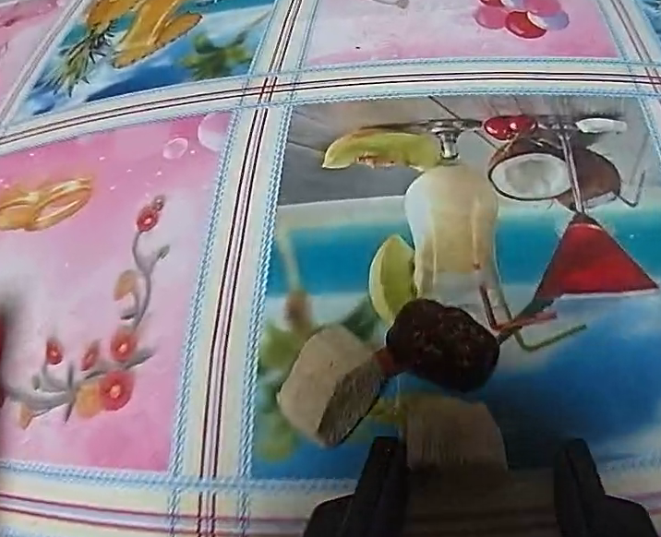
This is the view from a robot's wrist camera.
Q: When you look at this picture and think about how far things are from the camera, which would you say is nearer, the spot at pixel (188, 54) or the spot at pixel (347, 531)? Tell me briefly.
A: The spot at pixel (347, 531), I think.
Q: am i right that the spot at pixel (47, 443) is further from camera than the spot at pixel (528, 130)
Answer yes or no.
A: no
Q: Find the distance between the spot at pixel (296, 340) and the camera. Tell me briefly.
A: It's roughly 14.9 centimeters from the lens.
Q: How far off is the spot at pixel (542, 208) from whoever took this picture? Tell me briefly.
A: Around 15.8 centimeters.
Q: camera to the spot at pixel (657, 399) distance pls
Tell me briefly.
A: 12.1 centimeters, roughly.
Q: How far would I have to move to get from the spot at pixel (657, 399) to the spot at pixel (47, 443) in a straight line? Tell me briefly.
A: About 16.8 centimeters.
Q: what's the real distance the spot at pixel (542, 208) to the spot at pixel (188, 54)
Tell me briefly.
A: I'd say 16.4 centimeters.
